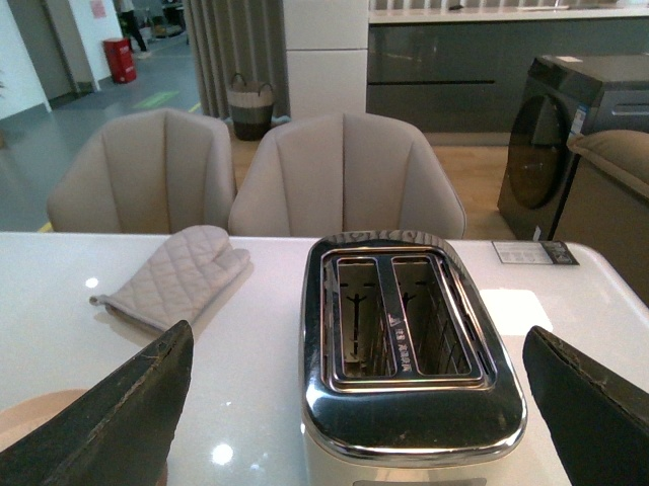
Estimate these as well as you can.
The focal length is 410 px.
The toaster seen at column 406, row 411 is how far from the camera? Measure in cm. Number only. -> 25.7
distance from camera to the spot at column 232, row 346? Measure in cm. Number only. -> 55.5
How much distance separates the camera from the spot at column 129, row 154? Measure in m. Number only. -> 0.976
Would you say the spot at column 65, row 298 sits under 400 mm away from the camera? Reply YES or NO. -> NO.
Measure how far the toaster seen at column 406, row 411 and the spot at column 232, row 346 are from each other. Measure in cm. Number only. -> 34.9
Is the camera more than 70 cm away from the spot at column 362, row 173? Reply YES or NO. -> YES.
